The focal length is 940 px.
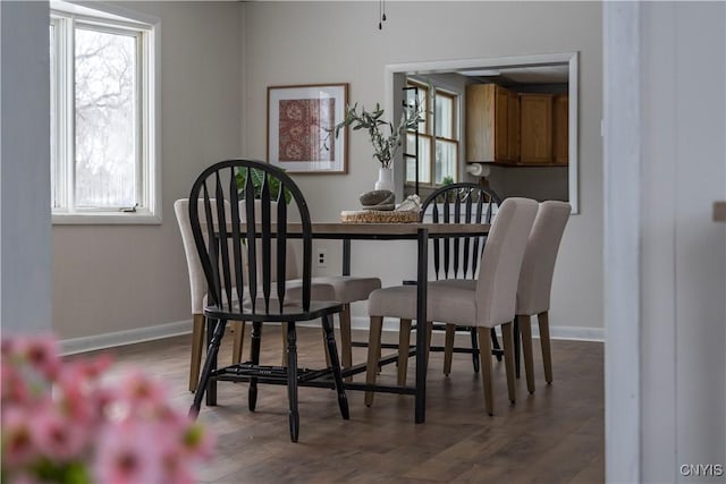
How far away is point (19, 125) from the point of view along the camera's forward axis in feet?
7.39

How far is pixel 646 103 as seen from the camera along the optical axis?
79.0 inches

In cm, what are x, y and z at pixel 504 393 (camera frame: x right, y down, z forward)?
(64, 69, 424)

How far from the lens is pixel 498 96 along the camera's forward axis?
30.6 feet

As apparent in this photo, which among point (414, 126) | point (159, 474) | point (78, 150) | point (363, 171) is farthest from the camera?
point (363, 171)

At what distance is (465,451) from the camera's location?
3156 millimetres

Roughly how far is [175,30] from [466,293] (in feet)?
11.9

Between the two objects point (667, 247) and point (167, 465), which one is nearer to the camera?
point (167, 465)

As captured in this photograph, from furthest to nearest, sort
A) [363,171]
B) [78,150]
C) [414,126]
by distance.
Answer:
[363,171] > [78,150] > [414,126]

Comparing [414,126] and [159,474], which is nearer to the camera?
[159,474]

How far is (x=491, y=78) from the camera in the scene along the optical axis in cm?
957

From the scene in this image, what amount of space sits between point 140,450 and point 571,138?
234 inches

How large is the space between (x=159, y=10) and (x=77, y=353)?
2.37 metres

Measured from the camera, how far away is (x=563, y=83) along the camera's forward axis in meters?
9.99

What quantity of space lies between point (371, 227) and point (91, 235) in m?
2.67

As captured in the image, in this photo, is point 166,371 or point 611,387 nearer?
point 611,387

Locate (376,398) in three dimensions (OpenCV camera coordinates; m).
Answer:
(0.06, 0.69, 4.14)

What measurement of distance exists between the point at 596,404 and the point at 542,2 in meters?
3.28

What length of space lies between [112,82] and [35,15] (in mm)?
3889

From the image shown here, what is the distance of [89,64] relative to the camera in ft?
19.2

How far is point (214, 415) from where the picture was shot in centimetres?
374

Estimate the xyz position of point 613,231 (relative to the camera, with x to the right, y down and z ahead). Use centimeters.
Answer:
(53, -2, 201)

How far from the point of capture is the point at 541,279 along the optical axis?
14.2 feet
